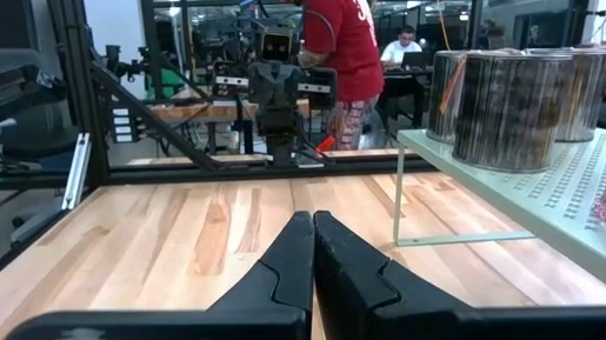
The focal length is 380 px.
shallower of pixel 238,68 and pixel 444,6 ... Pixel 238,68.
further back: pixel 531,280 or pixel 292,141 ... Pixel 292,141.
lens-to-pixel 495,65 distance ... 313 millimetres.
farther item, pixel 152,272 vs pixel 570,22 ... Pixel 570,22.
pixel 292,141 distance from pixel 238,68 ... 214 millimetres.
